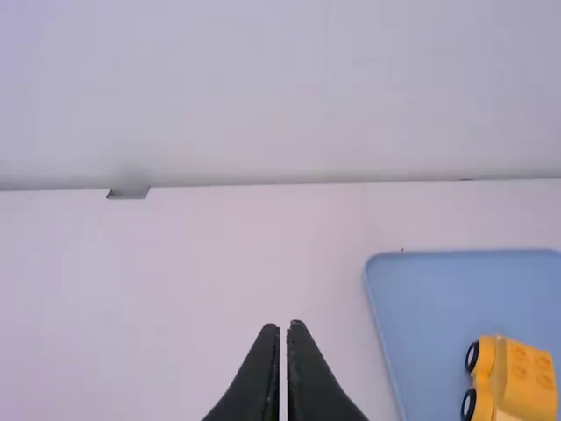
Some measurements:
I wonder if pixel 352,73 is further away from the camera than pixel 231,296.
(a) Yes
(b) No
a
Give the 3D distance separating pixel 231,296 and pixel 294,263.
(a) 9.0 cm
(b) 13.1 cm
a
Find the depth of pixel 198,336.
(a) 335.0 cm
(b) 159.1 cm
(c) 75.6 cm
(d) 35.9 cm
d
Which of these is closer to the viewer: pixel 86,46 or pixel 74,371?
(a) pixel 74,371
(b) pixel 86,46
a
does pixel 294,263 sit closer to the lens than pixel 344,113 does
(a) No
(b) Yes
b
